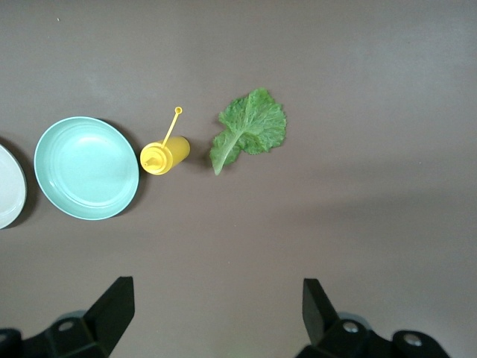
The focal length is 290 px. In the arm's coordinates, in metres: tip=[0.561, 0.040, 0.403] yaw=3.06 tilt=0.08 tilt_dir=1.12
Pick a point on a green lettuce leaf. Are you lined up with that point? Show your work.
Green lettuce leaf: pixel (254, 118)
Going straight down, the gripper lands at: (238, 171)
Gap right in the image ≈ 0.031 m
Gap up in the image ≈ 0.100 m
Image right, in the arm's axes = (cos(yaw), sin(yaw)) = (cos(3.06), sin(3.06)) = (-0.997, 0.082)
Image up, in the arm's axes = (-sin(yaw), cos(yaw)) = (-0.082, -0.997)
Move = gap right · image right + gap up · image up = 0.031 · (-0.997, 0.082) + 0.100 · (-0.082, -0.997) = (-0.039, -0.097) m
New position = tip + move = (0.561, 0.040) + (-0.039, -0.097) = (0.522, -0.057) m
Distance to move = √((-0.039)² + (-0.097)²) = 0.105 m
Lined up (within 0.02 m)? 0.105 ≥ 0.02, so no
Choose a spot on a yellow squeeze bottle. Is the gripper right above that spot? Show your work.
Yellow squeeze bottle: pixel (161, 156)
Going straight down, the gripper lands at: (238, 171)
Gap right in the image ≈ -0.104 m
Gap up in the image ≈ 0.049 m
Image right, in the arm's axes = (cos(yaw), sin(yaw)) = (cos(3.06), sin(3.06)) = (-0.997, 0.082)
Image up, in the arm's axes = (-sin(yaw), cos(yaw)) = (-0.082, -0.997)
Move = gap right · image right + gap up · image up = -0.104 · (-0.997, 0.082) + 0.049 · (-0.082, -0.997) = (0.100, -0.057) m
New position = tip + move = (0.561, 0.040) + (0.100, -0.057) = (0.661, -0.017) m
Distance to move = √(0.100² + (-0.057)²) = 0.115 m
Lined up (within 0.02 m)? 0.115 ≥ 0.02, so no
